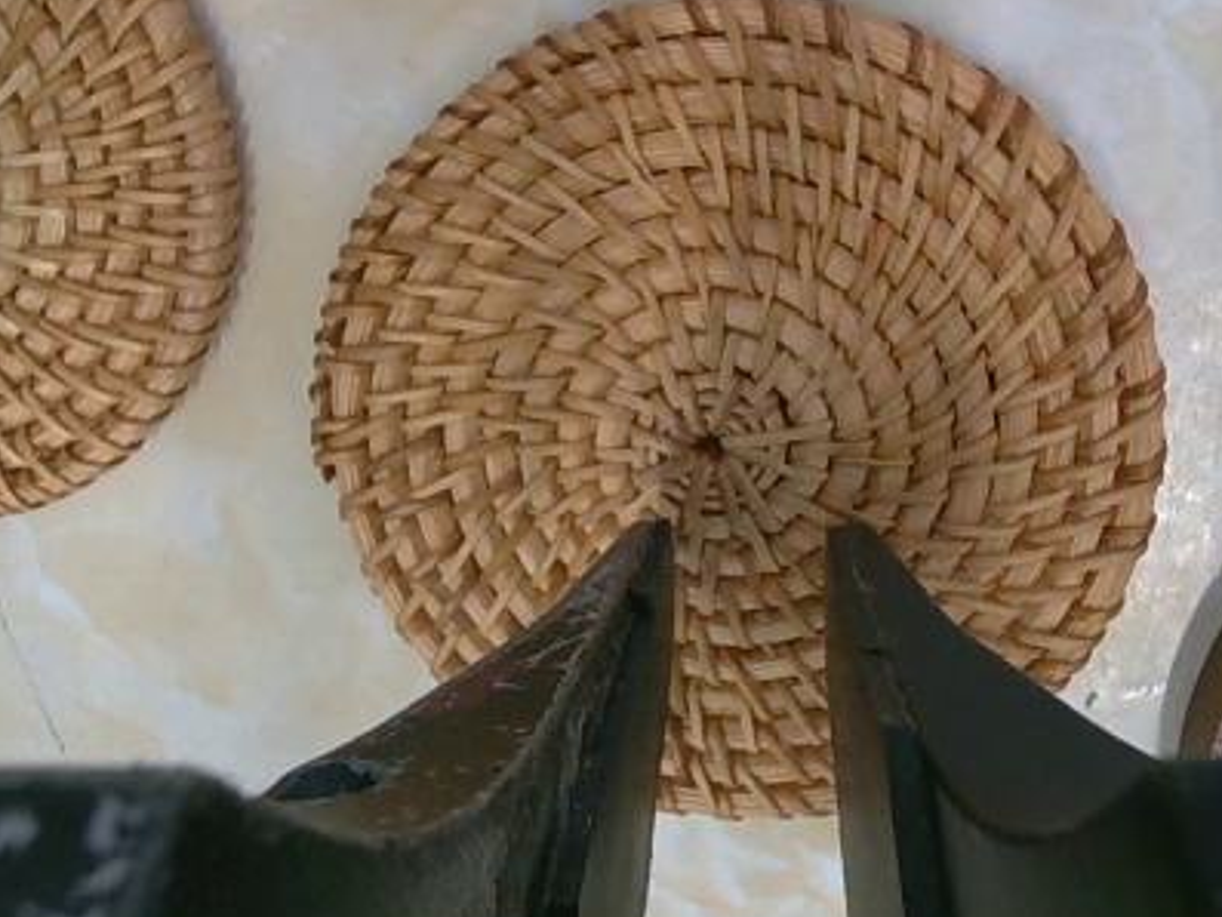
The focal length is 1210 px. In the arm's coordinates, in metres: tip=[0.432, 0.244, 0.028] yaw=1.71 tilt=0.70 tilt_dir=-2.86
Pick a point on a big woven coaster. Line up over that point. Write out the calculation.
Big woven coaster: at (740, 266)
Spot straight below the gripper: (752, 531)
Gap right in the image ≈ -0.001 m
Gap up in the image ≈ 0.034 m
Image right, in the arm's axes = (cos(yaw), sin(yaw)) = (cos(1.71), sin(1.71)) = (-0.139, 0.990)
Image up, in the arm's axes = (-sin(yaw), cos(yaw)) = (-0.990, -0.139)
Move = gap right × image right + gap up × image up = -0.001 × (-0.139, 0.990) + 0.034 × (-0.990, -0.139) = (-0.034, -0.006) m
Goal = tip + move = (0.432, 0.244) + (-0.034, -0.006) = (0.398, 0.238) m
Length of the move = √((-0.034)² + (-0.006)²) = 0.035 m
Already lined up (within 0.02 m)? 0.035 ≥ 0.02, so no
